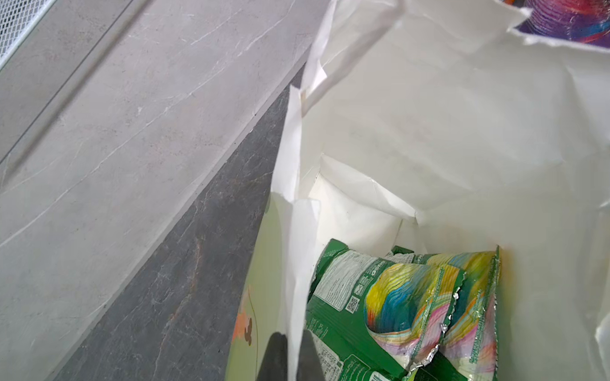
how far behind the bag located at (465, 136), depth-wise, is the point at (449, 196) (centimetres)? Around 5.3 centimeters, I think.
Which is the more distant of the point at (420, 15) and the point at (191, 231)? That's the point at (191, 231).
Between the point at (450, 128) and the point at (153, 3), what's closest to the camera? The point at (450, 128) is closer.
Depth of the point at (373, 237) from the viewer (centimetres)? 28.7 centimeters from the camera.
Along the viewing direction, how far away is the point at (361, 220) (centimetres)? Maybe 28.3 centimeters.
